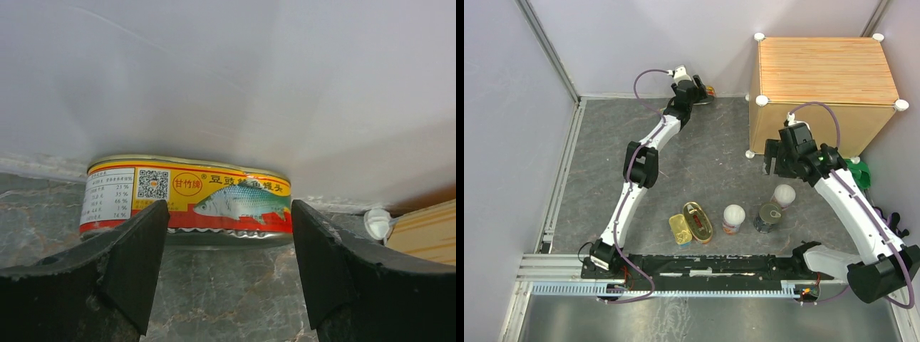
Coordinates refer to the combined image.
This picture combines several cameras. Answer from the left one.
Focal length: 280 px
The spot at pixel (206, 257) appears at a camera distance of 22.1 cm.
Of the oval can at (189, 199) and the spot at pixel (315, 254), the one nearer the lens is the spot at pixel (315, 254).
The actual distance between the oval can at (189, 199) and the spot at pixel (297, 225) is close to 6.4 cm.
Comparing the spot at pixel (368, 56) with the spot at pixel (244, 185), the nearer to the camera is the spot at pixel (368, 56).
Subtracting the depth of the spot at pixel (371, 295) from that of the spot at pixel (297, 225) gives 6.7 cm.
